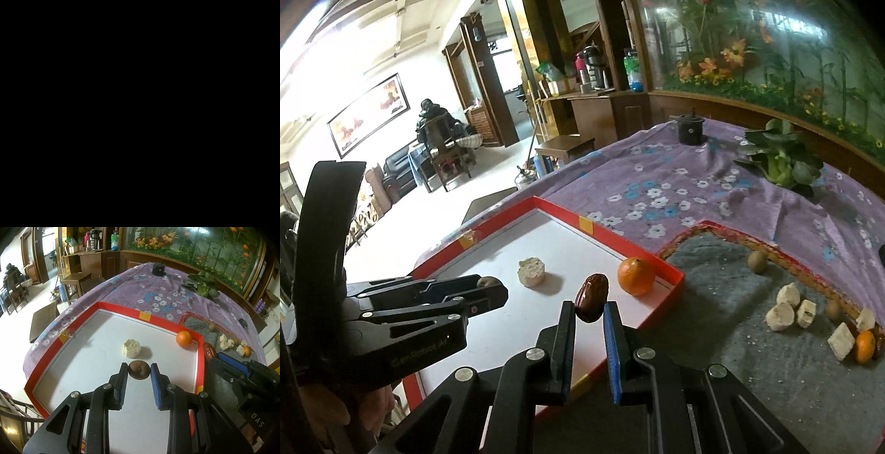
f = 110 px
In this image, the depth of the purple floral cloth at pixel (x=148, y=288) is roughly 35.9 centimeters.
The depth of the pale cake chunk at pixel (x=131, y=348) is 17.4 centimeters.
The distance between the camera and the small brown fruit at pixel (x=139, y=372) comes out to 11.2 centimeters.
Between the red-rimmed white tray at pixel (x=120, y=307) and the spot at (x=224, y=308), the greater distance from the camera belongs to the spot at (x=224, y=308).
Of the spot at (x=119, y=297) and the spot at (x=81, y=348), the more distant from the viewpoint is the spot at (x=119, y=297).
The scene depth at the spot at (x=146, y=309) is 28.6 centimeters.
